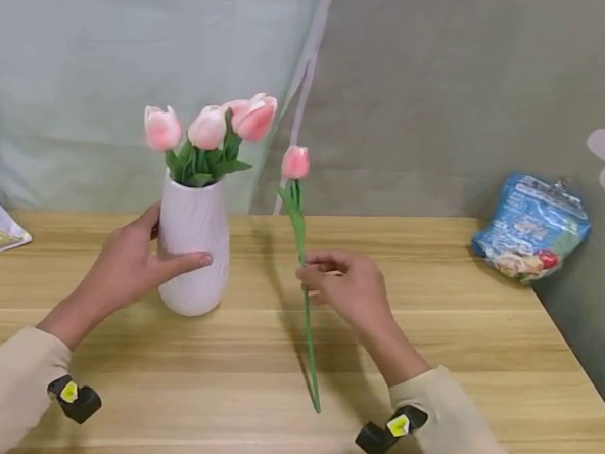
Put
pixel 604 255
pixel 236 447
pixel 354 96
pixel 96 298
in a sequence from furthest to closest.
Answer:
pixel 604 255 > pixel 354 96 > pixel 236 447 > pixel 96 298

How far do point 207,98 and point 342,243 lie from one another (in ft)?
1.059

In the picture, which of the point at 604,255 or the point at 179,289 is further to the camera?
the point at 604,255

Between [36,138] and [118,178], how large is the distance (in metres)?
0.127

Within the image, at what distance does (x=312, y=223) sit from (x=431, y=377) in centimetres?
34.0

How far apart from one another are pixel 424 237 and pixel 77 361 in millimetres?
540

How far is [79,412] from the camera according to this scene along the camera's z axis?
1.409ft

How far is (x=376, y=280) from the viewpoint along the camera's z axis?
0.556 meters

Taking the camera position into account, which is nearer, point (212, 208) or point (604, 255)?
point (212, 208)

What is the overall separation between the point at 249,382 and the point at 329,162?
0.347 m

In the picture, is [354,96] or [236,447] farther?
[354,96]

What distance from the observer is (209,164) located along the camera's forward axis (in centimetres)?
44.3

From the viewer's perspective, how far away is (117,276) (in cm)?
44.7

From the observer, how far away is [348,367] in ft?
2.052

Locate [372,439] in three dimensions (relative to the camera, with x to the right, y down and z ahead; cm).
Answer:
(6.1, 21.6, 49.2)

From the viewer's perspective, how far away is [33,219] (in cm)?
67.9

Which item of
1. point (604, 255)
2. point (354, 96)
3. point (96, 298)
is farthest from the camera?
point (604, 255)

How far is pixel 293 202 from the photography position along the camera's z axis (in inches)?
23.58

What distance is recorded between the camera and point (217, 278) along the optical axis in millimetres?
560

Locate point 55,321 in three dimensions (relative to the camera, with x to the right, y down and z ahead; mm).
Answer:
(-223, 96, 421)

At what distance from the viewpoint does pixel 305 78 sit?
594 millimetres

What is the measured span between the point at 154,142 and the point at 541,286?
66.0cm

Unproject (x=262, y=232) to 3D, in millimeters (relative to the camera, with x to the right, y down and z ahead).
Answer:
(-62, 9, 744)
